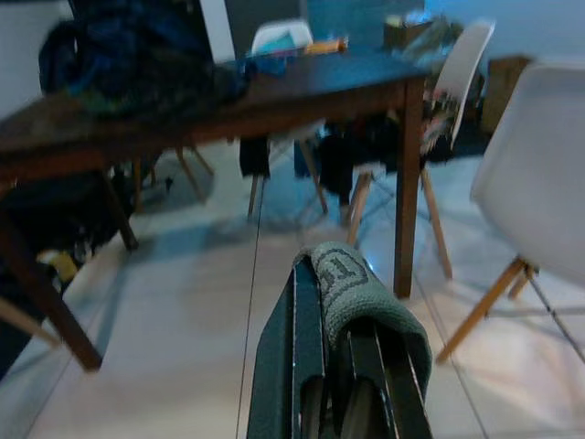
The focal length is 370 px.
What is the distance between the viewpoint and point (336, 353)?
0.223 ft

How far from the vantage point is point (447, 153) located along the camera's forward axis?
92.7 cm

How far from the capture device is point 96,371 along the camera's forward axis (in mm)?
1122

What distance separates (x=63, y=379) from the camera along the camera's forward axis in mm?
1117

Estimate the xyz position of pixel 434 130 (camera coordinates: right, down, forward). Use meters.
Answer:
(0.368, -0.235, 0.983)

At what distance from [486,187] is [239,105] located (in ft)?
1.662

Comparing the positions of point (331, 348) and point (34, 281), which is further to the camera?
point (34, 281)

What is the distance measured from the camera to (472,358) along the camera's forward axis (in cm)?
96.9

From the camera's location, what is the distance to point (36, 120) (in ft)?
2.888

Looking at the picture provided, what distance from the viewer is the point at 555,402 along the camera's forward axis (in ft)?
2.799

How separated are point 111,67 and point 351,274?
31.41 inches

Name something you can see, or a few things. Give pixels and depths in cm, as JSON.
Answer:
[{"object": "dark grey-green cloth", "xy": [352, 288], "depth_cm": 7.7}]

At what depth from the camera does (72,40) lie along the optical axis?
709 millimetres

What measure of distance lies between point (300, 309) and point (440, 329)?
1.112 m

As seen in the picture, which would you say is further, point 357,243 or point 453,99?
point 357,243

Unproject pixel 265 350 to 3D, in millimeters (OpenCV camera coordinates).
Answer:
(-6, 26, 75)

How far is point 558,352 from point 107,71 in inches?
48.75
